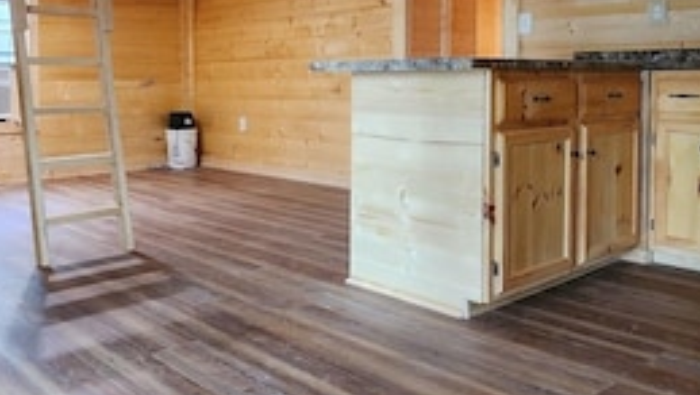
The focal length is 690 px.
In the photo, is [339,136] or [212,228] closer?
[212,228]

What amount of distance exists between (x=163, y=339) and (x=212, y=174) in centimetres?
403

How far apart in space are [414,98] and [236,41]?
161 inches

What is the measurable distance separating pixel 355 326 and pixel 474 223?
1.82 ft

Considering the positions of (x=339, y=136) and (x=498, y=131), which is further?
(x=339, y=136)

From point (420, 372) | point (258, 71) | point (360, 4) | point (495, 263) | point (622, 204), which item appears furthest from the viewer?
point (258, 71)

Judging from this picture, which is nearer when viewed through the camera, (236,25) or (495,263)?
(495,263)

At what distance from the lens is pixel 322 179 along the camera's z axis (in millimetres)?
5747

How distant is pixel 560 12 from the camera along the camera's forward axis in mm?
4085

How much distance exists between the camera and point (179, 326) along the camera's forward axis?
2.45 metres

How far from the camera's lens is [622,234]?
3.41m

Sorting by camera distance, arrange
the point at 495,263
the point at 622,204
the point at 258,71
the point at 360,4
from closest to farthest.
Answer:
the point at 495,263
the point at 622,204
the point at 360,4
the point at 258,71

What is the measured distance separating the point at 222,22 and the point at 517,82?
14.7 ft

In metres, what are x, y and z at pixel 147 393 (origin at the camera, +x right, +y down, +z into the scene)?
(-0.57, 0.53, 1.94)

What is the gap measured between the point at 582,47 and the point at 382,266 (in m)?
1.98

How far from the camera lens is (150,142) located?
6700 mm

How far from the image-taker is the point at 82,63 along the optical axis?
313cm

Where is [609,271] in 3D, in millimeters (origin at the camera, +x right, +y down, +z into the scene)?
(1105, 294, 3362)

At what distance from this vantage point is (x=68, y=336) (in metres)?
2.30

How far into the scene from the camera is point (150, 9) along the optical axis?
652 centimetres

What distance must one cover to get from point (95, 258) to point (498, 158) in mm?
1919

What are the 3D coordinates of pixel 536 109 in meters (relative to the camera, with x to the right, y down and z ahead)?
(0.68, -0.35, 2.73)

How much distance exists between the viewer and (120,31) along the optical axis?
20.7 feet
